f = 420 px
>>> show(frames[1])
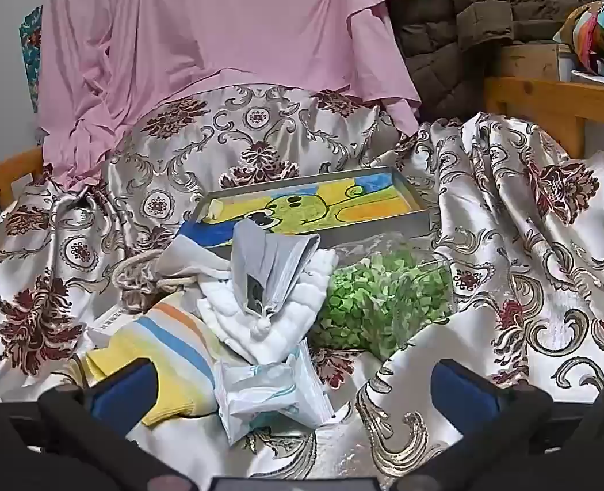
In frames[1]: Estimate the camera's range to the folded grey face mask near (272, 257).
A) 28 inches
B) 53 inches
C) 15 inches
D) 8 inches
C) 15 inches
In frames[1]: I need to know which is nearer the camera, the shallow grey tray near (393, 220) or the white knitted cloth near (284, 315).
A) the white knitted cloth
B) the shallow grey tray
A) the white knitted cloth
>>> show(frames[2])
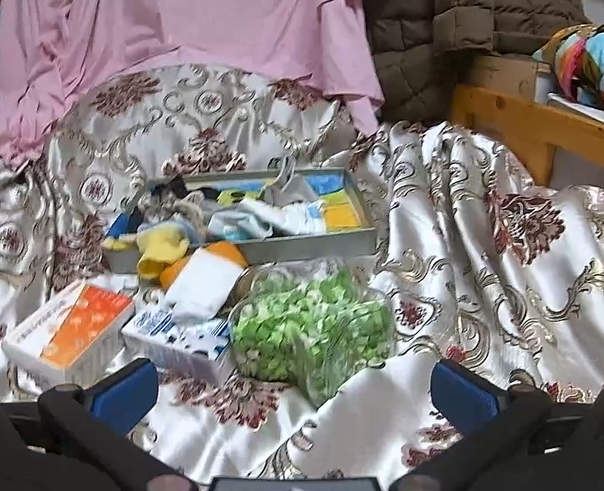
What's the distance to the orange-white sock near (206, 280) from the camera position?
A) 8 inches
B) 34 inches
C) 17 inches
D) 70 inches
C) 17 inches
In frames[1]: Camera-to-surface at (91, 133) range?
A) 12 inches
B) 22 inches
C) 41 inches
C) 41 inches
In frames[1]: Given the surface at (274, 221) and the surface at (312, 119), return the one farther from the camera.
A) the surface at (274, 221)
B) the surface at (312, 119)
B) the surface at (312, 119)
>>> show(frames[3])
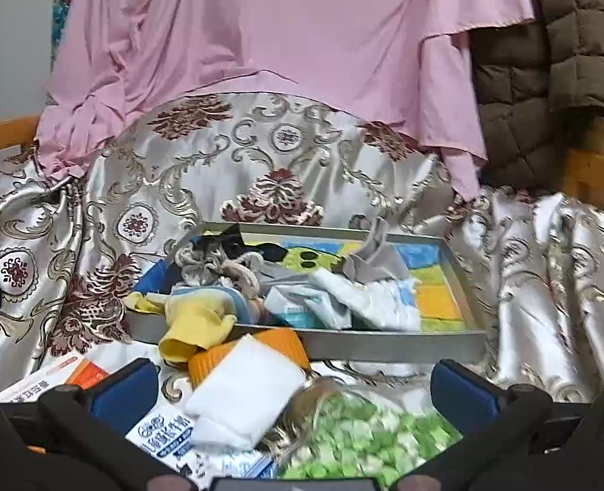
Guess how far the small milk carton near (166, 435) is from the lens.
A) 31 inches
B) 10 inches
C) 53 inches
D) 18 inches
B) 10 inches
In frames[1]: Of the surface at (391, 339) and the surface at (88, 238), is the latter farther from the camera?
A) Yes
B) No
A) Yes
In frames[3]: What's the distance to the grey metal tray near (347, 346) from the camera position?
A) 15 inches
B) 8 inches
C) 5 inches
A) 15 inches
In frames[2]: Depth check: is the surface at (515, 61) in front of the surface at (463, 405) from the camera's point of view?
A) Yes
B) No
B) No
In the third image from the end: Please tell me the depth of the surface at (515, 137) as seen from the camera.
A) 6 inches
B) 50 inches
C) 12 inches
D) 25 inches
D) 25 inches
